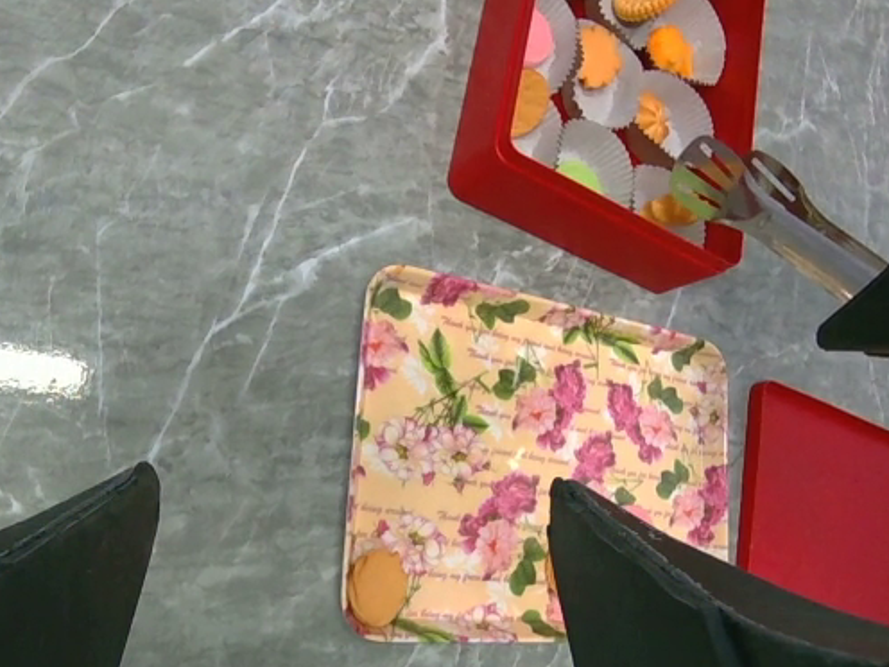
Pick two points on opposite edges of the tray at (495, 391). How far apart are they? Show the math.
Physical size ≈ 21.3 cm
Edge pixels: (528, 641), (555, 303)
Size in the image = sqrt((555 - 528)^2 + (641 - 303)^2) = 339 px
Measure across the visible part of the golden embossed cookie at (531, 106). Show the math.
Physical size ≈ 3.9 cm
Edge pixels: (526, 134), (538, 72)
Size in the image = sqrt((538 - 526)^2 + (134 - 72)^2) = 63 px
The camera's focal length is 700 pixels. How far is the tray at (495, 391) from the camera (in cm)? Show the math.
Depth = focal length * physical size / size in the image = 700 * 21.3 / 339 = 44.0 cm
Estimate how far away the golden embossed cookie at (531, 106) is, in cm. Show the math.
Depth = focal length * physical size / size in the image = 700 * 3.9 / 63 = 43.3 cm
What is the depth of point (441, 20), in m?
0.466
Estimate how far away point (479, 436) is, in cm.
43.3
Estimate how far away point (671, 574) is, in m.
0.092
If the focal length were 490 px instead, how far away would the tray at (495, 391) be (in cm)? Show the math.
Depth = focal length * physical size / size in the image = 490 * 21.3 / 339 = 30.8 cm
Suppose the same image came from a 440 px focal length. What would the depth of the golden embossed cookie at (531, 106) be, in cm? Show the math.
Depth = focal length * physical size / size in the image = 440 * 3.9 / 63 = 27.2 cm
